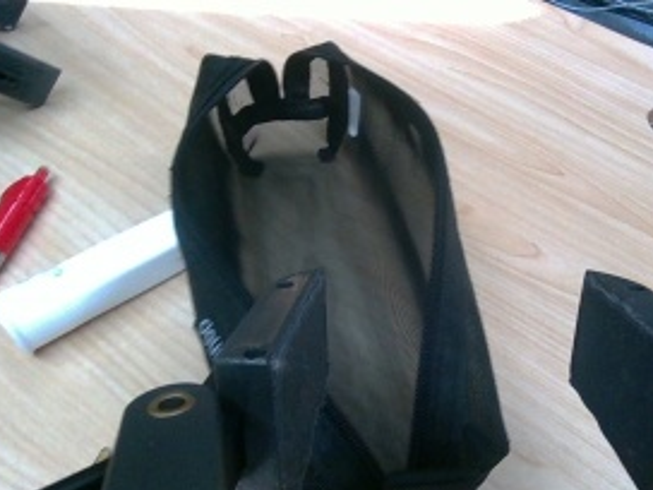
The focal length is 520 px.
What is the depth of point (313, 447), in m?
0.125
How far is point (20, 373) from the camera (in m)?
0.193
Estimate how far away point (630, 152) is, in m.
0.317
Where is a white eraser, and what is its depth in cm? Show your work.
Location: (133, 260)
Endpoints: (78, 255), (104, 312)
Span in pixels = sqrt((104 - 78)^2 + (312 - 255)^2) = 63 px
True span ≈ 2.4 cm
Distance from the camera = focal length * true span / span in pixels = 520 * 2.4 / 63 = 19.8 cm
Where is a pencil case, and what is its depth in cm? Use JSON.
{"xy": [310, 186], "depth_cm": 26.7}
